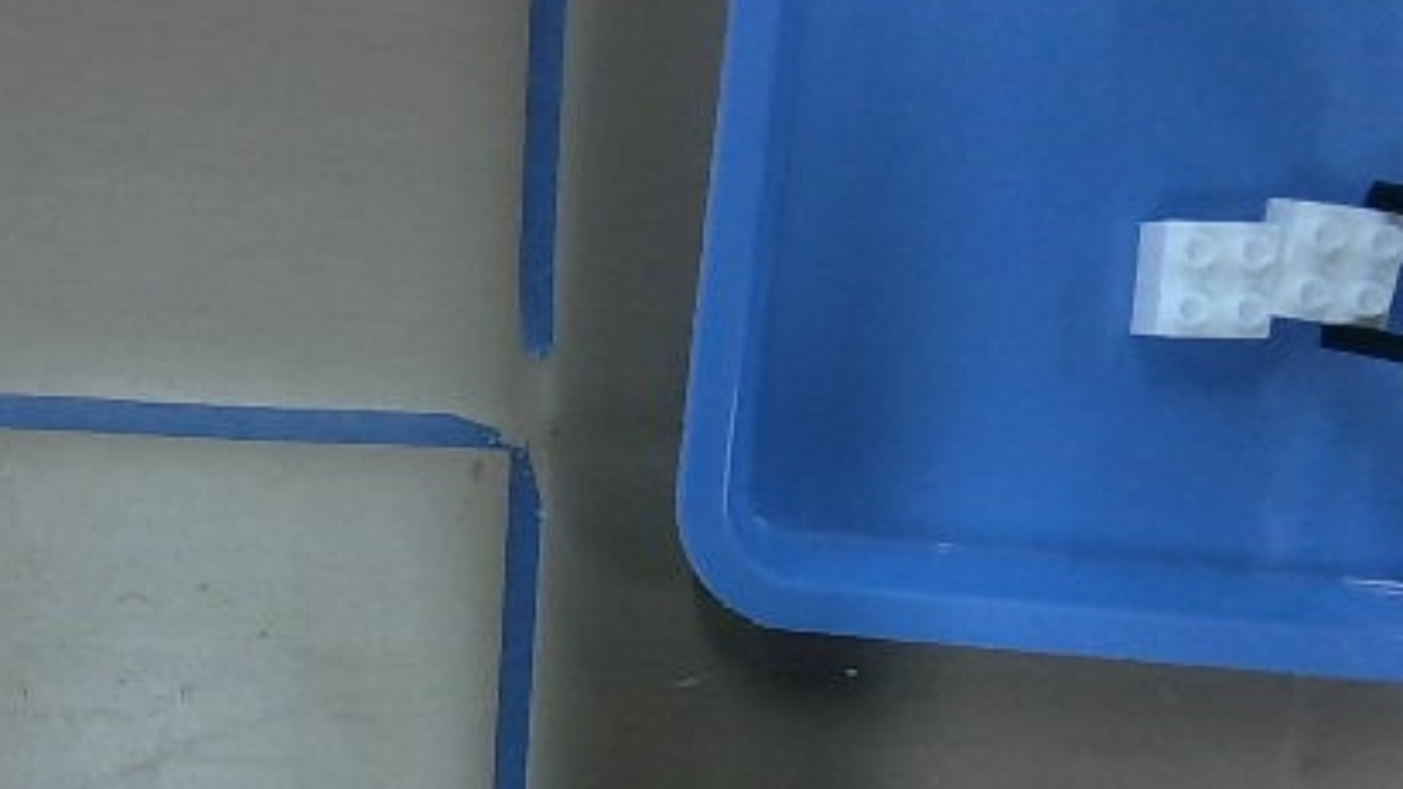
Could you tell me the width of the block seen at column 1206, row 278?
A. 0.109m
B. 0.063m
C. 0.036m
C
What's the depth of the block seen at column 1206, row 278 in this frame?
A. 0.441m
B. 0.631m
A
